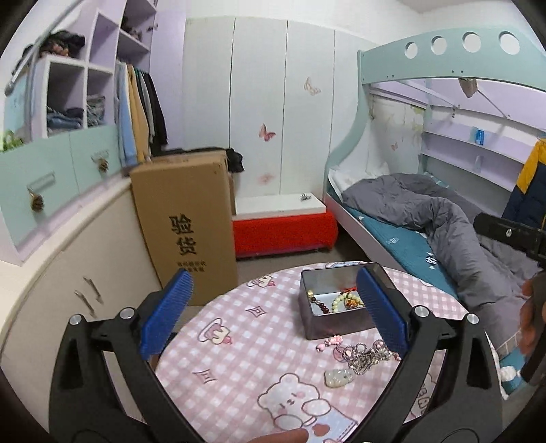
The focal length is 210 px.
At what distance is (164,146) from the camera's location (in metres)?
1.26

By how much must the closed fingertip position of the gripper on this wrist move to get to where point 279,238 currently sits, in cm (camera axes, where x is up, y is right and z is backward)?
(-15.3, 3.3, -132.8)

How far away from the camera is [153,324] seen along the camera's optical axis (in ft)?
0.21

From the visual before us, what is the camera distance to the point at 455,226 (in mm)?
753

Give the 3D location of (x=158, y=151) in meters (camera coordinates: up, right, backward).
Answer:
(0.387, -0.754, -1.181)

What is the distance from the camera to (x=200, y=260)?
1.00m

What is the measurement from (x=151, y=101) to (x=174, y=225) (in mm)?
808

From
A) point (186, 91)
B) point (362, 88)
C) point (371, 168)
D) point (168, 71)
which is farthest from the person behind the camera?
point (371, 168)

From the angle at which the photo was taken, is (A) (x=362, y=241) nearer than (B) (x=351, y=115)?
Yes

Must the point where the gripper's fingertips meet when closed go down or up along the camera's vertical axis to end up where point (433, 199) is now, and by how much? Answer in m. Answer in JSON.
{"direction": "up", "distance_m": 0.097}

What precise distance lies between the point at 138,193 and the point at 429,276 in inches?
53.46

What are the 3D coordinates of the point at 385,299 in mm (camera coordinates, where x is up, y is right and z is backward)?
(-38, 47, -76)

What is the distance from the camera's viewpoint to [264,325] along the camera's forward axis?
299 millimetres

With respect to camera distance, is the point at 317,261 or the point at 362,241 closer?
the point at 362,241

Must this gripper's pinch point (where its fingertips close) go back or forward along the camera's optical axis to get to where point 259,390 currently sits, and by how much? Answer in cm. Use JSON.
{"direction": "forward", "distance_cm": 6.7}

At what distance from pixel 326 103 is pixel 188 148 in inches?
43.50

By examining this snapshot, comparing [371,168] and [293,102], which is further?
[371,168]

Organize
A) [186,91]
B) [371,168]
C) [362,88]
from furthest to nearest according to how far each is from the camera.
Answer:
[371,168] > [362,88] > [186,91]

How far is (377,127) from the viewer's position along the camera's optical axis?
5.280 ft

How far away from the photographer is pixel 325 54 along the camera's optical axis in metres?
1.29

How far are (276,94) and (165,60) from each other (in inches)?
33.93

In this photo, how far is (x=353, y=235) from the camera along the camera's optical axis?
4.395 ft

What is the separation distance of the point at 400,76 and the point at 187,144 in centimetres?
155.2

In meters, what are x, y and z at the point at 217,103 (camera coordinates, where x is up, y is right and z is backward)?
(0.765, -0.410, -1.331)

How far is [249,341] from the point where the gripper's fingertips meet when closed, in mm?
217

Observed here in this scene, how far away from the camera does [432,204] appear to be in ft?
3.11

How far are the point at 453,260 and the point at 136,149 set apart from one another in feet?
5.22
